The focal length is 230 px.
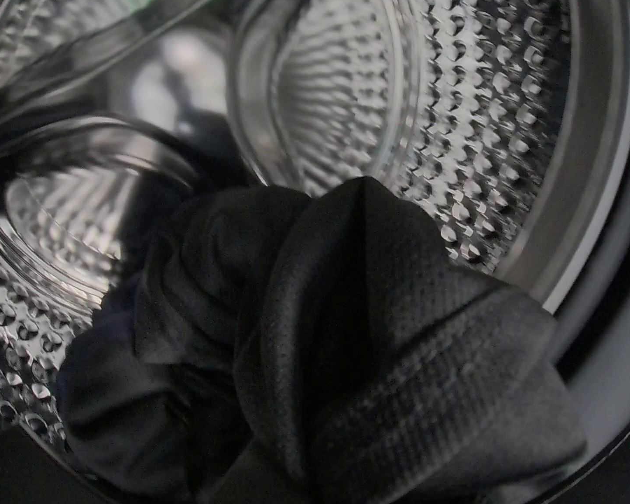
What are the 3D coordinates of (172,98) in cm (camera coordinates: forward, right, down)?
(13.4, -10.8, -11.4)

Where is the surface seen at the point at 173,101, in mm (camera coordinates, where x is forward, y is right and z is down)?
(135, -108, -113)

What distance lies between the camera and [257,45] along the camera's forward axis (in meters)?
0.126

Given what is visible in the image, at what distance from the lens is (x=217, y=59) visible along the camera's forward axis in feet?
0.408

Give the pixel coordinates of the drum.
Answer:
(473,85)

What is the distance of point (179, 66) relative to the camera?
11.8 centimetres

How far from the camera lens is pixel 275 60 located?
5.57 inches

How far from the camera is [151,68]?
110 millimetres

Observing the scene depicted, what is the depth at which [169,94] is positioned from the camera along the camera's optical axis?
0.130 meters

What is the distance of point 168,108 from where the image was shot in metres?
0.137

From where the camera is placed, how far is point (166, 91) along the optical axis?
127 millimetres
